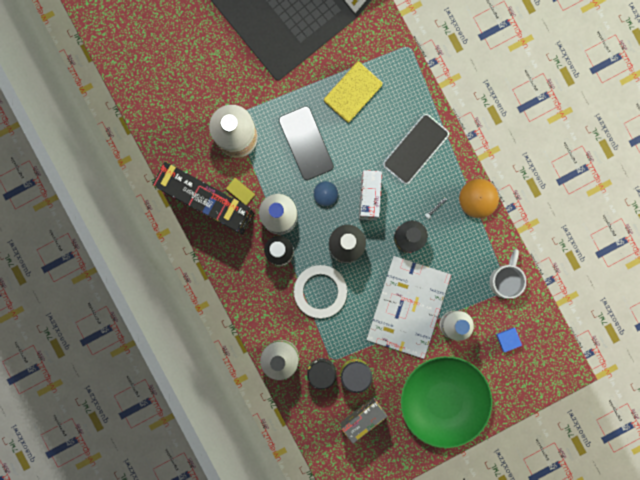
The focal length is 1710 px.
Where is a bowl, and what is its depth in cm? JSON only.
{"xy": [446, 402], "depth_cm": 364.1}
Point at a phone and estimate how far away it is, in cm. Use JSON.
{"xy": [306, 143], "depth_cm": 365.3}
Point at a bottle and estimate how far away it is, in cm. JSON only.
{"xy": [347, 243], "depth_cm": 335.4}
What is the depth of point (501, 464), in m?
4.548
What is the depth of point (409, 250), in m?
3.512
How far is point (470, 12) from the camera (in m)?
4.584
